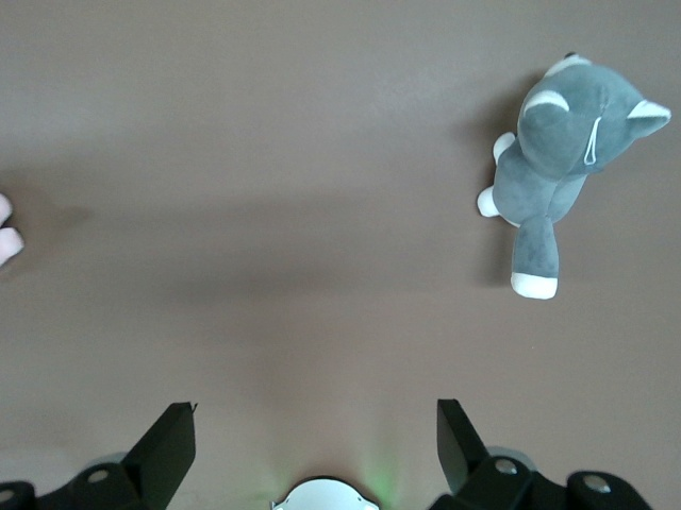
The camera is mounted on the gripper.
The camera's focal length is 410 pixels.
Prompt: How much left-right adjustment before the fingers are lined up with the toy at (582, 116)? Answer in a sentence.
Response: The arm's lateral step to align the jaws with the toy at (582, 116) is 0.245 metres to the right.

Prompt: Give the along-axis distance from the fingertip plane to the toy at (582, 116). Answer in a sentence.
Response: Only counting the approach direction, the toy at (582, 116) is forward of the fingertip plane by 0.250 metres.

